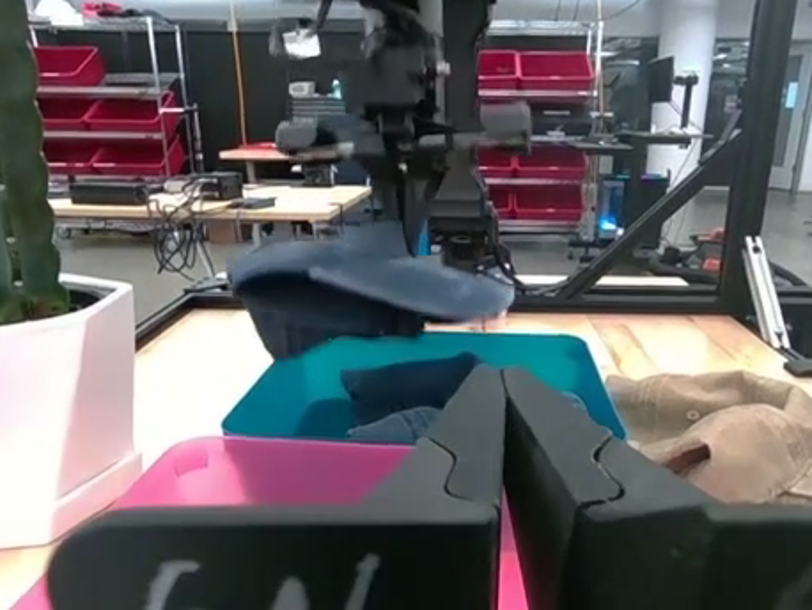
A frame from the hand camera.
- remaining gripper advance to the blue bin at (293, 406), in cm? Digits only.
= 30
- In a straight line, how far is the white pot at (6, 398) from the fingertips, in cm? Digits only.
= 35
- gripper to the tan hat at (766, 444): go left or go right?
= right
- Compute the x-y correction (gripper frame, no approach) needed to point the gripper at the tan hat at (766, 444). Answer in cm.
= 17 right / 14 down
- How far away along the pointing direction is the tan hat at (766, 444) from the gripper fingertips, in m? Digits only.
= 0.19
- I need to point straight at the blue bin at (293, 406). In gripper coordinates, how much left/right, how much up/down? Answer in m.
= 0.14 left / 0.18 down
